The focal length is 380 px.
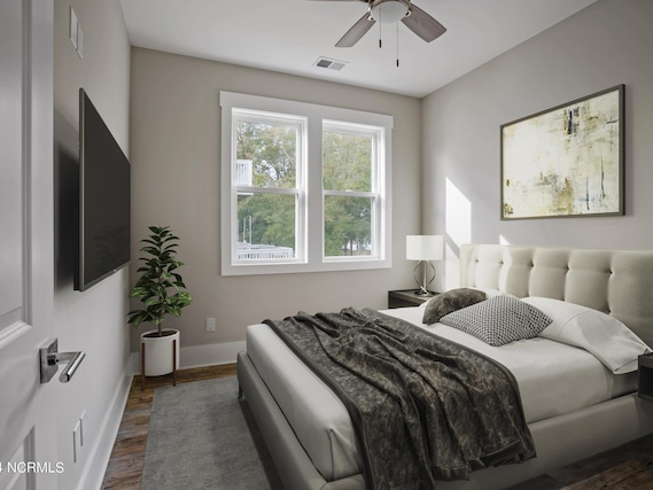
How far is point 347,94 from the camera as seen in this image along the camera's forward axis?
425cm

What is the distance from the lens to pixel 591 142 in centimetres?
277

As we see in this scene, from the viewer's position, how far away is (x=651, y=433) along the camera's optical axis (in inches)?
90.1

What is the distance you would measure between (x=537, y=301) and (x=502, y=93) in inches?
78.8

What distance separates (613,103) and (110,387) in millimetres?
3884

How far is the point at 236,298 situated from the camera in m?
3.81

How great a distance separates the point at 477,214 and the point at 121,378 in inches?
137

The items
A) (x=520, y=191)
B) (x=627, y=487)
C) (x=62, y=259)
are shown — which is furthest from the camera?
(x=520, y=191)

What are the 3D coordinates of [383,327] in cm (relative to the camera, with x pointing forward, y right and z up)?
(250, 38, -55)

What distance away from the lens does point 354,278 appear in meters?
4.34

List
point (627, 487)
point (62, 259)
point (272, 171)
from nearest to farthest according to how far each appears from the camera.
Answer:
point (62, 259) < point (627, 487) < point (272, 171)

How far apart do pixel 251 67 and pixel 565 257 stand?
3325 millimetres

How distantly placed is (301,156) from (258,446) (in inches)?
113

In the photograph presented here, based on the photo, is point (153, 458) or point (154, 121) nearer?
point (153, 458)

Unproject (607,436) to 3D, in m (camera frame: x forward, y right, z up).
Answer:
(1.98, 1.48, -1.01)

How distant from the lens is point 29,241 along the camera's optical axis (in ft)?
2.48

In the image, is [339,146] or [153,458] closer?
[153,458]

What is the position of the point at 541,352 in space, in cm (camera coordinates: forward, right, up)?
(213, 121, -61)

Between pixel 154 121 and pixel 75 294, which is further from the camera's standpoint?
pixel 154 121

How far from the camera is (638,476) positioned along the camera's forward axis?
6.47ft

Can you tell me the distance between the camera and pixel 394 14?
235cm

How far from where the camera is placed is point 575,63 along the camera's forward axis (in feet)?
9.42

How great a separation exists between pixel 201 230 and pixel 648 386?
3.52 m
